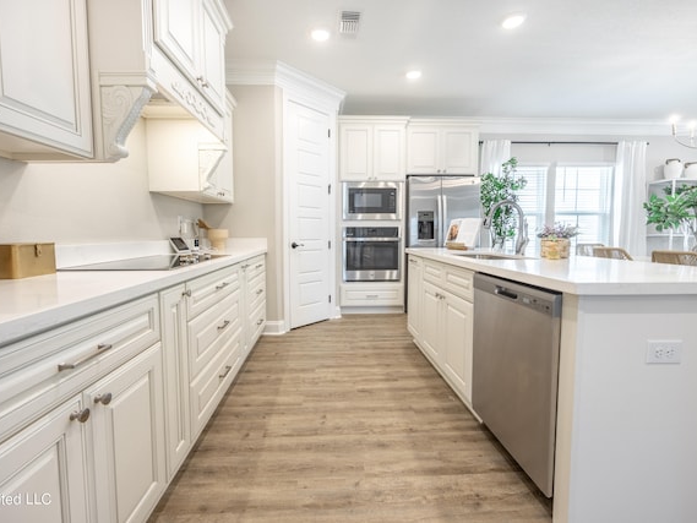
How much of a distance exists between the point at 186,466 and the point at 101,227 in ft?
4.30

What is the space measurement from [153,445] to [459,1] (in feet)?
10.5

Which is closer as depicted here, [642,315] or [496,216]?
[642,315]

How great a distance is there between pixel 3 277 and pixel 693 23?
473cm

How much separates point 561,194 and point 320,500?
5605mm

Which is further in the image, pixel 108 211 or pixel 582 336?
pixel 108 211

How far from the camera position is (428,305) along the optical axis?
2637 mm

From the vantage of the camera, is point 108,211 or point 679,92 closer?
point 108,211

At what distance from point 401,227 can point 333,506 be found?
3436 mm

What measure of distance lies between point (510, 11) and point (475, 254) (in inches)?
72.8

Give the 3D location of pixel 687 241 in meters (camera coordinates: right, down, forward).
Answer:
(5.03, -0.29, 5.13)

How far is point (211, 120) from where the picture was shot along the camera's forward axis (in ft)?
6.68

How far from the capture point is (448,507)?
51.7 inches

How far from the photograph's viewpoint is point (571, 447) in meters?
1.13

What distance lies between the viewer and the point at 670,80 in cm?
382

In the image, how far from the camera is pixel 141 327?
1.04 m

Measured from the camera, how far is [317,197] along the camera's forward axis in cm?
381

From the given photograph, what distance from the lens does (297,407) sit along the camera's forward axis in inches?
79.5

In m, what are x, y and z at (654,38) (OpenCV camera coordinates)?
(2.64, -1.93, 2.97)

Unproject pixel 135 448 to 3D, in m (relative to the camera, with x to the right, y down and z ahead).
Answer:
(-0.66, 0.58, 1.00)

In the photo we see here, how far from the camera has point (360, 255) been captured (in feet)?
14.2

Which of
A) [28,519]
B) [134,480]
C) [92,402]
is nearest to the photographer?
[28,519]

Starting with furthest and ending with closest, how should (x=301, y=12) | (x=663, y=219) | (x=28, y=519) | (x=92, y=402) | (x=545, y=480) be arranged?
(x=663, y=219)
(x=301, y=12)
(x=545, y=480)
(x=92, y=402)
(x=28, y=519)
